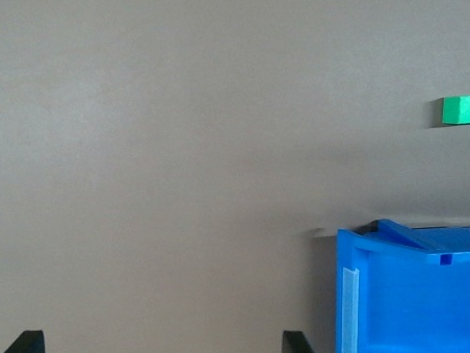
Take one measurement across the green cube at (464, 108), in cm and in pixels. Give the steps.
Real size ≈ 3.4 cm
Endpoints: (464, 96), (464, 123)
Apparent size = 123 - 96 = 27 px
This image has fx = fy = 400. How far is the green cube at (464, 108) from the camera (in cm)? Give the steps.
Depth = focal length × real size / apparent size = 400 × 3.4 / 27 = 50.4 cm
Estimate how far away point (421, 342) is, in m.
0.606
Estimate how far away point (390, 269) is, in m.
0.586
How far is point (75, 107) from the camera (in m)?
0.556
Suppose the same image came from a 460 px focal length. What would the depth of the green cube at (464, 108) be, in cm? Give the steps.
Depth = focal length × real size / apparent size = 460 × 3.4 / 27 = 57.9 cm
